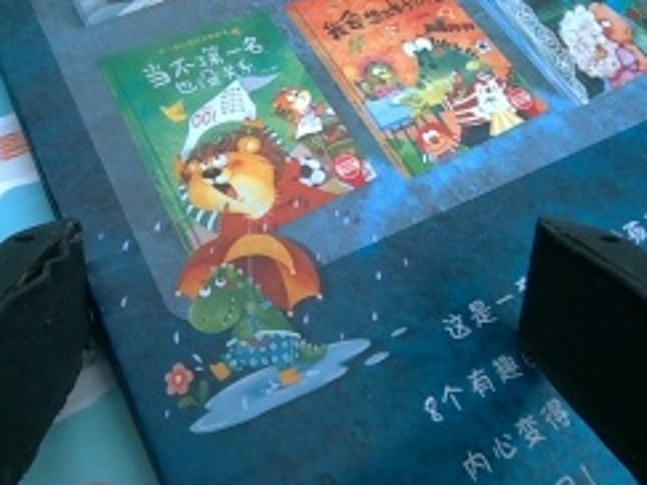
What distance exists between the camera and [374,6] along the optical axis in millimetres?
132

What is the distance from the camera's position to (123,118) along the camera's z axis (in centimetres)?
10.1

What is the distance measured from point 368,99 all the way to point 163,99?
4.0cm

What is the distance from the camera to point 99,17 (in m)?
0.113

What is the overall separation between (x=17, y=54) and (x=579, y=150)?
0.112 m

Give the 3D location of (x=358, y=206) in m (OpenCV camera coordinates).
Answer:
(0.006, -0.006, 0.102)

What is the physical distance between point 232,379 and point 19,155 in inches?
2.64

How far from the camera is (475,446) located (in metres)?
0.089

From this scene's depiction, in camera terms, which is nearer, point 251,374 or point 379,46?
point 251,374

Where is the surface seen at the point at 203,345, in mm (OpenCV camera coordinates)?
(-18, 16, 87)

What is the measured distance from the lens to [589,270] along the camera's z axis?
7.9 cm

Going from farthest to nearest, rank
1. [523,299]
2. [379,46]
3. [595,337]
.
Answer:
[379,46] > [523,299] > [595,337]

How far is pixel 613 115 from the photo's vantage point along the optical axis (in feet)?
0.416

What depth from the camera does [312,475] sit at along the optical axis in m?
0.083

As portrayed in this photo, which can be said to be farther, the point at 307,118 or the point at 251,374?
the point at 307,118

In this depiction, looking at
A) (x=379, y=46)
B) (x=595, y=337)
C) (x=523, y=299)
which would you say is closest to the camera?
(x=595, y=337)

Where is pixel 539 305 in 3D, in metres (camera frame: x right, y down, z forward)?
(0.031, 0.009, 0.090)

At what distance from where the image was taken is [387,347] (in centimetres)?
9.3

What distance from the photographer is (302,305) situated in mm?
92

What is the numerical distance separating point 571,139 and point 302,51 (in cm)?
5.6

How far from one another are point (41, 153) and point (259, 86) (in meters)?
0.043

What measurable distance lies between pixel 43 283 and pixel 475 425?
6.5 centimetres

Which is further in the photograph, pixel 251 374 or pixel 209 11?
pixel 209 11
